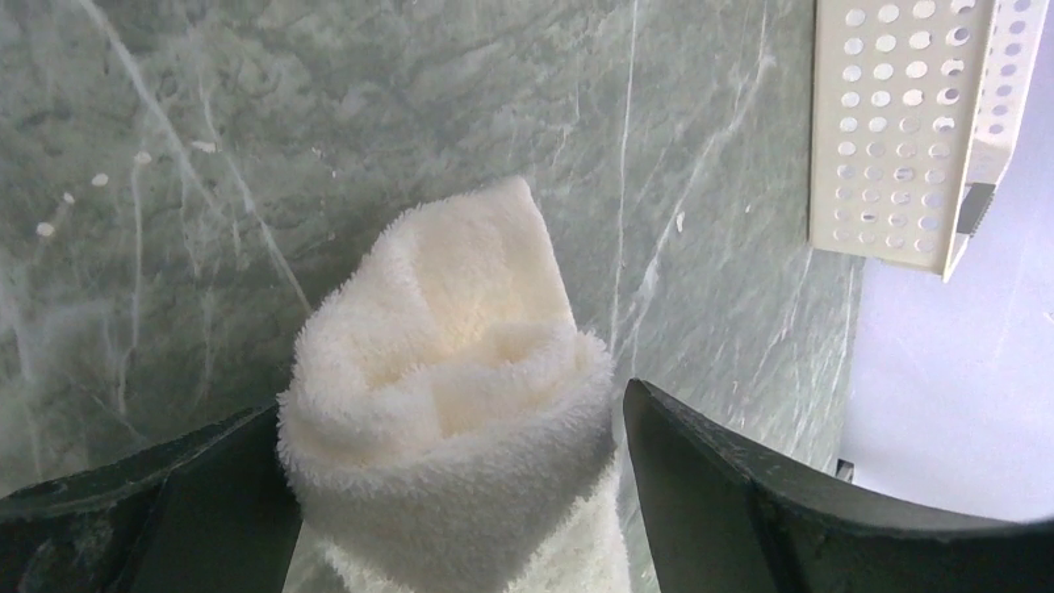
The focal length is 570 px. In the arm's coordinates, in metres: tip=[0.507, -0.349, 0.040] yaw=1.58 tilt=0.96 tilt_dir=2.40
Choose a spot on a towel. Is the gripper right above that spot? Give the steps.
Towel: pixel (448, 447)
Where the gripper would land: (471, 385)
Gap right in the image ≈ -0.031 m
Gap up in the image ≈ 0.003 m
Image right, in the arm's axes = (cos(yaw), sin(yaw)) = (cos(1.58), sin(1.58)) = (-0.009, 1.000)
Image up, in the arm's axes = (-sin(yaw), cos(yaw)) = (-1.000, -0.009)
Move = gap right × image right + gap up × image up = -0.031 × (-0.009, 1.000) + 0.003 × (-1.000, -0.009) = (-0.003, -0.031) m
New position = tip + move = (0.507, -0.349) + (-0.003, -0.031) = (0.504, -0.380) m
Distance to move = √((-0.003)² + (-0.031)²) = 0.031 m
Lined up (within 0.02 m)? 0.031 ≥ 0.02, so no
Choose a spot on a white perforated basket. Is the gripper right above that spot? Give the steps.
White perforated basket: pixel (924, 62)
Where the gripper would land: (471, 385)
Gap right in the image ≈ 0.294 m
Gap up in the image ≈ 0.115 m
Image right, in the arm's axes = (cos(yaw), sin(yaw)) = (cos(1.58), sin(1.58)) = (-0.009, 1.000)
Image up, in the arm's axes = (-sin(yaw), cos(yaw)) = (-1.000, -0.009)
Move = gap right × image right + gap up × image up = 0.294 × (-0.009, 1.000) + 0.115 × (-1.000, -0.009) = (-0.118, 0.293) m
New position = tip + move = (0.507, -0.349) + (-0.118, 0.293) = (0.389, -0.056) m
Distance to move = √((-0.118)² + 0.293²) = 0.316 m
Lined up (within 0.02 m)? 0.316 ≥ 0.02, so no
